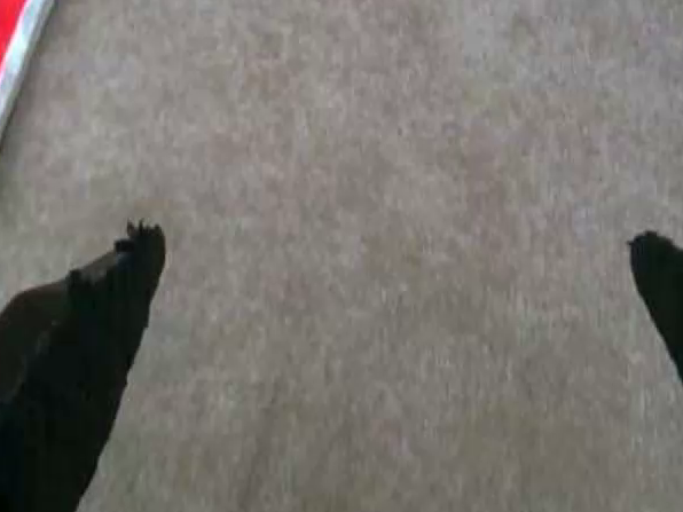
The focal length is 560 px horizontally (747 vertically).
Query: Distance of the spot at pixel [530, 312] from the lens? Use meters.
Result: 0.265 meters.
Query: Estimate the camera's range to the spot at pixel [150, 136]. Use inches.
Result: 11.1 inches.
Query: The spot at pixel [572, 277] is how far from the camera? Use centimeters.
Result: 27.4 centimeters.
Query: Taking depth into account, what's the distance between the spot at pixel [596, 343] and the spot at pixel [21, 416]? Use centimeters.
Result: 24.9 centimeters.
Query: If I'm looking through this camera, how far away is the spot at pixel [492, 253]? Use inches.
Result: 10.8 inches.
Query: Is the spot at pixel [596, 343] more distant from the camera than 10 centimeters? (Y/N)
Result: Y.
